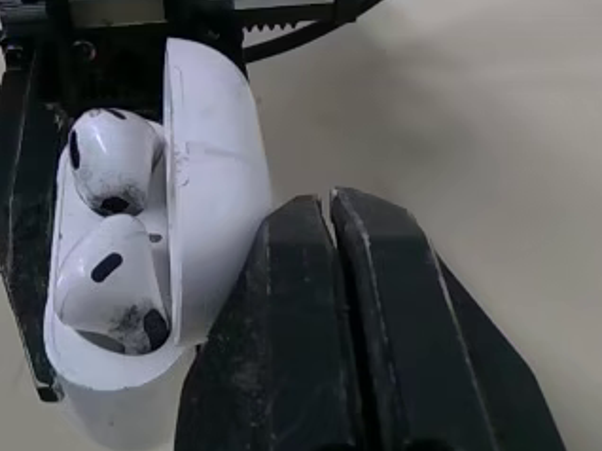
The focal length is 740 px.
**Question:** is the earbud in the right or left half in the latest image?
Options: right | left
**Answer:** left

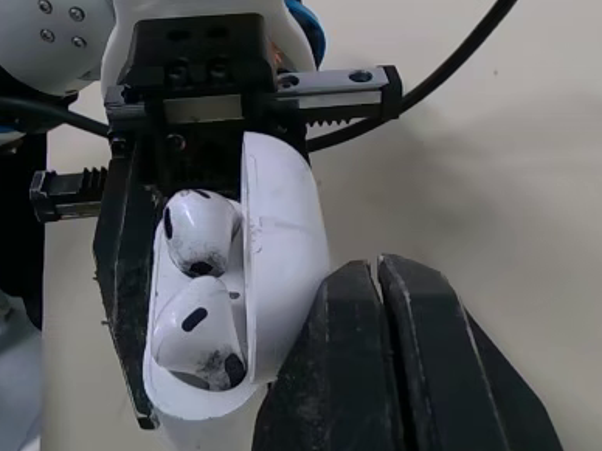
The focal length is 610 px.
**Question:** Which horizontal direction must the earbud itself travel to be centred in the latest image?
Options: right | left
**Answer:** right

